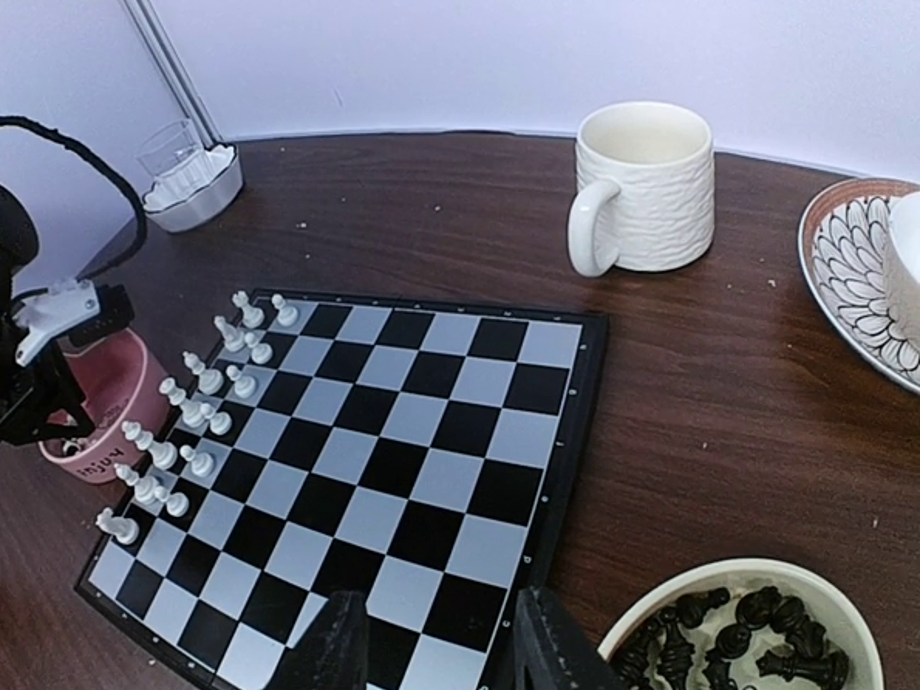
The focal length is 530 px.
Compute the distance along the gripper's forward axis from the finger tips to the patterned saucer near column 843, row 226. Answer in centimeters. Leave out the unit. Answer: 23.4
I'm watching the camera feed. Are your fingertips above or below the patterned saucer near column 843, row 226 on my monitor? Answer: below
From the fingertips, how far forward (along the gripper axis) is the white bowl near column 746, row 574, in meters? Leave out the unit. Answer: 0.058
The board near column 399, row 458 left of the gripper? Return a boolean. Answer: true
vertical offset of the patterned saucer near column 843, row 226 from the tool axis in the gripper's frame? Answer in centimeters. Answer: 4.2 up
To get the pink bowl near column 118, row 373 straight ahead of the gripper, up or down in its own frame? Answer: down
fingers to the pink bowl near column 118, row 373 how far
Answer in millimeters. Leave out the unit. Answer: 429
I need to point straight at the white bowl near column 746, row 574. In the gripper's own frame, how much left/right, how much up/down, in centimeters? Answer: 12.8 right, then 7.4 down
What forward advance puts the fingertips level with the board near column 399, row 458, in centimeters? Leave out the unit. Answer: 16.6
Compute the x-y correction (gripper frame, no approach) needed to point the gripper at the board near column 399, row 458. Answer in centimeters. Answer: 2.0 left, then 8.6 down
